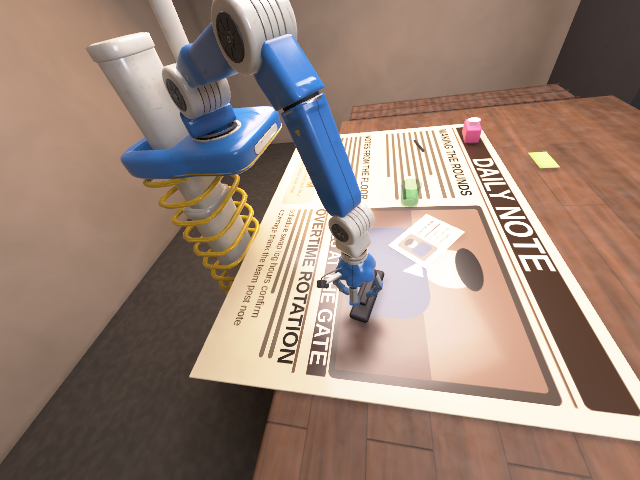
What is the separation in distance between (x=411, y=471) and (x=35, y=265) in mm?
1953

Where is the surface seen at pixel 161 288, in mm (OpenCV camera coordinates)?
(-1173, 359, 1919)

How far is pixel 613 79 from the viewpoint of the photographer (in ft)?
5.036

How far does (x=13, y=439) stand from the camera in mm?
1315

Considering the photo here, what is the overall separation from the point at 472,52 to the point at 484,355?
2921mm

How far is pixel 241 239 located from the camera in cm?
103.4

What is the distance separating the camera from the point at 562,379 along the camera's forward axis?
0.558 metres

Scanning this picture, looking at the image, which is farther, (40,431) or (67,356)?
(67,356)

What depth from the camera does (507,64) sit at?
2456 mm

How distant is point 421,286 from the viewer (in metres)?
0.770

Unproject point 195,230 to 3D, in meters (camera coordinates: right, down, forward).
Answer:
(-1.131, -0.086, 2.355)

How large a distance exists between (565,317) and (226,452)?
1377mm

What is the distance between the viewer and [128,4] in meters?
1.905

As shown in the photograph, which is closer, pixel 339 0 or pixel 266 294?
pixel 266 294

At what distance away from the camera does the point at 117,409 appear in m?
1.363

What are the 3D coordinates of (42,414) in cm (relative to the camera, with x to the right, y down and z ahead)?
(-150.5, 94.6, 140.6)

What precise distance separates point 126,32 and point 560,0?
11.167 ft

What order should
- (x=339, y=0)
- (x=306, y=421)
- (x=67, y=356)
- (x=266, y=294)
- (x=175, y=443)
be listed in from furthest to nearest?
(x=339, y=0) → (x=67, y=356) → (x=175, y=443) → (x=266, y=294) → (x=306, y=421)

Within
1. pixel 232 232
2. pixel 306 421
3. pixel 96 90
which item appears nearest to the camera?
pixel 306 421

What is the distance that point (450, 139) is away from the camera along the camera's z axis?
1345 millimetres

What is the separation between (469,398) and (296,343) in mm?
418

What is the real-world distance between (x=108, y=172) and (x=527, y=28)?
140.39 inches

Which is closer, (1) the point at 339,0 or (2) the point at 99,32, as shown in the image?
(2) the point at 99,32
